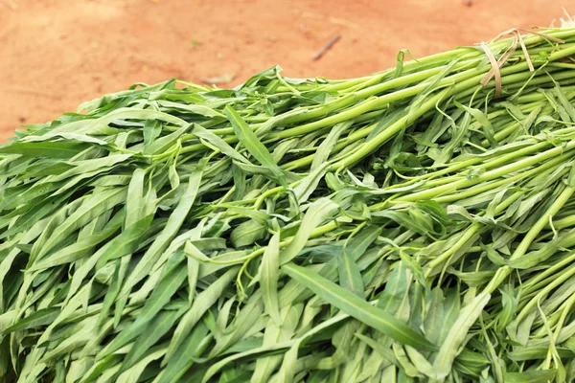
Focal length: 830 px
**Find the distance between the green leaf at (356, 307) and the camera. Reply in plain English.**
Somewhere near 52.7cm.

**Compute the depth of point (490, 191) in camera coordinates. Reply in plain English.**
Close to 60.4cm.

**Depth-wise, the stem tie or point (242, 313): which comes first? Reply in plain English.**
Looks like point (242, 313).

**Check whether the distance from the camera to point (571, 152) is below 28cm.**
no

